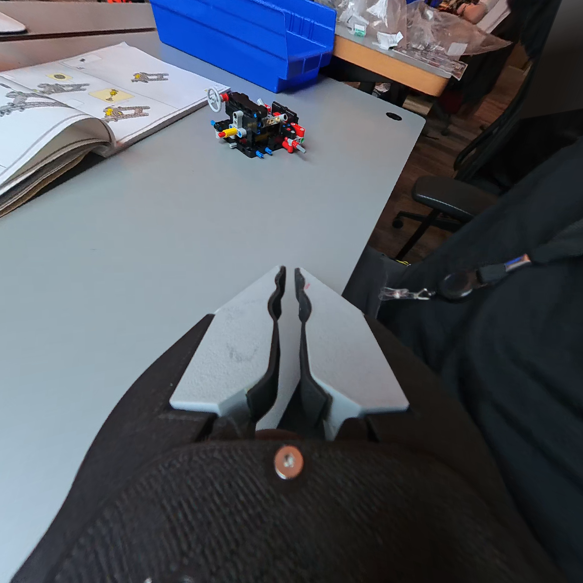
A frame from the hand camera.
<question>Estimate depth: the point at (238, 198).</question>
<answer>25.6 cm.</answer>
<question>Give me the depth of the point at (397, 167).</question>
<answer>37.4 cm.</answer>
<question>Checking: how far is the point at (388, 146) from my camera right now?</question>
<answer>41.0 cm.</answer>
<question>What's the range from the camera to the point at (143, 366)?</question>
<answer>14.8 cm.</answer>
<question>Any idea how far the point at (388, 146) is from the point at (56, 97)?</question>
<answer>45.1 cm.</answer>
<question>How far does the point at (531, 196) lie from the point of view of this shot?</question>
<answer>21.3 cm.</answer>
